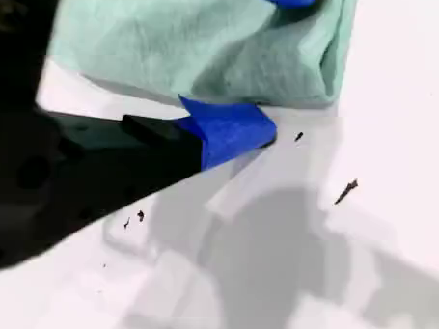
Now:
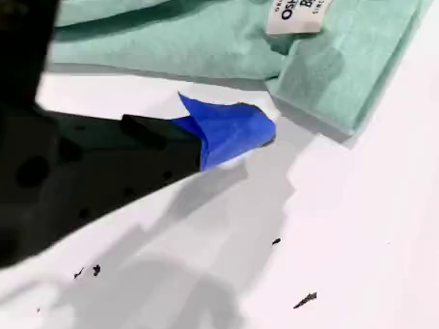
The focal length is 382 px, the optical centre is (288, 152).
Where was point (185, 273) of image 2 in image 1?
[220, 201]
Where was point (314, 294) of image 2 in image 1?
[354, 183]
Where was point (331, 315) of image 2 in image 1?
[379, 200]
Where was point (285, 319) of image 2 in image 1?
[329, 220]
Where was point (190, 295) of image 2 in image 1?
[231, 222]
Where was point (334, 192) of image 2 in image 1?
[347, 58]
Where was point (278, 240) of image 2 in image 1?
[301, 136]
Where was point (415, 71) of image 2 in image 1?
out of view
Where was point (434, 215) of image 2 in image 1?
out of view
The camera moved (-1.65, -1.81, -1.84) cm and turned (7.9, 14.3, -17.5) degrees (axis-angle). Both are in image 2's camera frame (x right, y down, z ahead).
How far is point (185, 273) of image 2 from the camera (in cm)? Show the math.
In image 1: (220, 201)
Lens distortion: small
Corrected for the turn = (220, 201) rotated by (-7.9, -14.3, 17.5) degrees = (91, 221)
Disparity in x = 91 − 185 = -94 px
Pixels from centre = 91 − 288 = -197 px
Depth = (focal length × move right − pixels from centre × move ahead) ÷ disparity = (382 × (-1.65) − (-197) × (-1.84)) ÷ (-94) = (-630.3 − 362.48) ÷ (-94) = -992.78 ÷ (-94) = 10.6 cm
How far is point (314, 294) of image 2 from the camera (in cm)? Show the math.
In image 1: (354, 183)
Lens distortion: small
Corrected for the turn = (354, 183) rotated by (-7.9, -14.3, 17.5) degrees = (239, 240)
Disparity in x = 239 − 314 = -75 px
Pixels from centre = 239 − 288 = -49 px
Depth = (focal length × move right − pixels from centre × move ahead) ÷ disparity = (382 × (-1.65) − (-49) × (-1.84)) ÷ (-75) = (-630.3 − 90.16) ÷ (-75) = -720.46 ÷ (-75) = 9.6 cm
